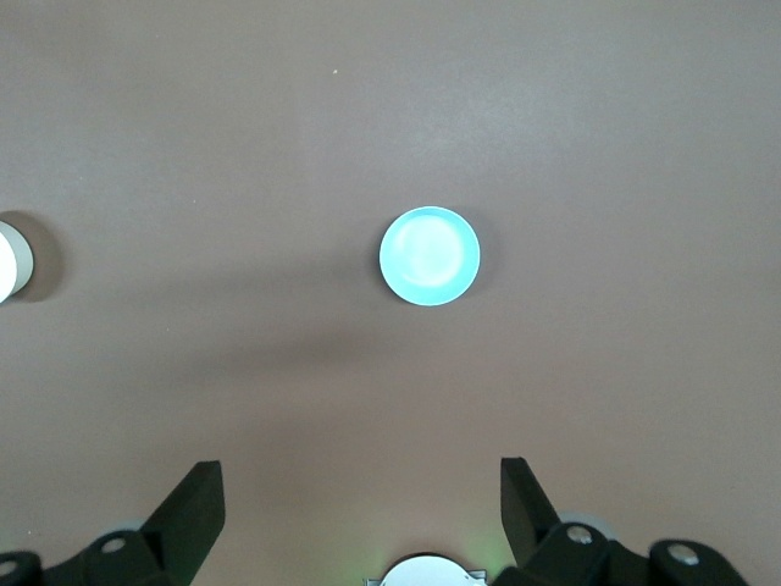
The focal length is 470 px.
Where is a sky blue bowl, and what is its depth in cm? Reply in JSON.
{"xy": [430, 249], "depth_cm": 59.6}
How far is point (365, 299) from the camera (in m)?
0.621
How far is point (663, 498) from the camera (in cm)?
68.3
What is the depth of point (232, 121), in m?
0.571
